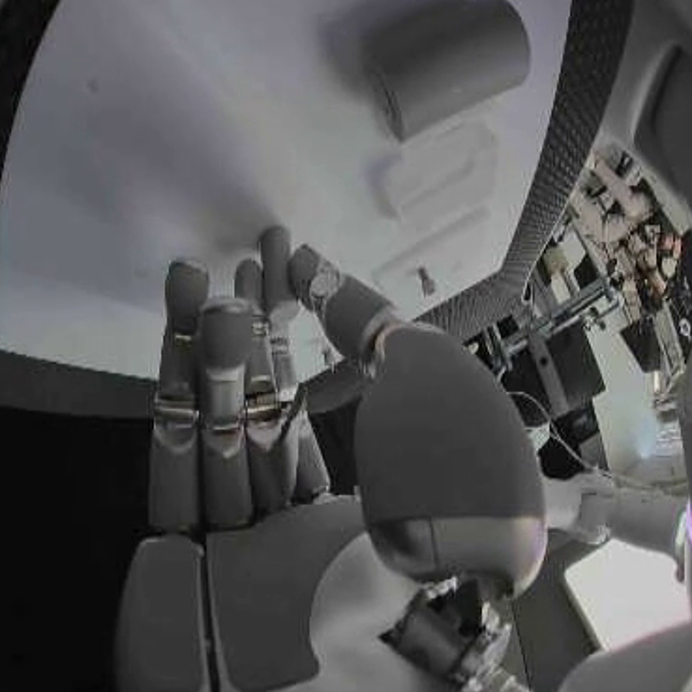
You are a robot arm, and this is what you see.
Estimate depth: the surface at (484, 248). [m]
It's roughly 0.243 m from the lens.
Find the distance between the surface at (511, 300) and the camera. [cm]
Roughly 50.1 cm from the viewpoint.
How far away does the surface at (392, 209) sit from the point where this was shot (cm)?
Estimated at 15.4 cm.
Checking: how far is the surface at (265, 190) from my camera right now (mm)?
About 106 mm.
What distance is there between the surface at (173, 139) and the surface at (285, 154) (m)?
I get 0.048 m.
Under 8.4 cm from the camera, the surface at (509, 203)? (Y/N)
N
